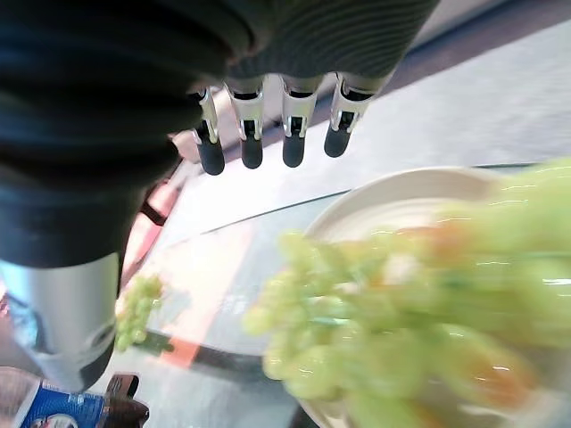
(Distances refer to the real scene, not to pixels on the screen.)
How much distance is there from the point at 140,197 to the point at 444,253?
0.093 m

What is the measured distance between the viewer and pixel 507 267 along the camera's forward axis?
8.2 centimetres

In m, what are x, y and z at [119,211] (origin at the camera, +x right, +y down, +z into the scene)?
(-0.037, -0.004, 0.068)

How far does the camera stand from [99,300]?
3.27 inches

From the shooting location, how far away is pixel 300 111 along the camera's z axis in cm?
15.3

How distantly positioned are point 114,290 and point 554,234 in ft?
0.457

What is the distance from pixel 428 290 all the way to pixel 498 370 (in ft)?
0.093

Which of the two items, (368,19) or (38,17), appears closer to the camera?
(38,17)

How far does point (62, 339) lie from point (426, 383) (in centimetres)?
11.9

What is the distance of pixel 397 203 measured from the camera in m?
0.251

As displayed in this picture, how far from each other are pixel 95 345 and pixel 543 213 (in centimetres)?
15.5

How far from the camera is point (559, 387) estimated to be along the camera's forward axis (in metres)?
0.082

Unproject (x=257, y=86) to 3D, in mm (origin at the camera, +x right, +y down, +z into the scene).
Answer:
(-6, -60, 118)

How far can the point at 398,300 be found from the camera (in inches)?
4.06

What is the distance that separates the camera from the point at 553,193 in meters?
0.078

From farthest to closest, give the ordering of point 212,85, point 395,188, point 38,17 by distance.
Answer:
point 395,188
point 212,85
point 38,17

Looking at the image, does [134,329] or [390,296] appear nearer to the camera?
[390,296]

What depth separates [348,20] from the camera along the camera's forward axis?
0.069 meters

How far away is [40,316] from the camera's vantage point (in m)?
0.087

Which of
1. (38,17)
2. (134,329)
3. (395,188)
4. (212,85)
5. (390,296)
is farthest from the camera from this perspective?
(134,329)

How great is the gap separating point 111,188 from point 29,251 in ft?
0.120

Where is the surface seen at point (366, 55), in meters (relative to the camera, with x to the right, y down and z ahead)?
(0.027, -0.050, 0.081)

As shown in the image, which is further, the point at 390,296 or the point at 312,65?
the point at 390,296
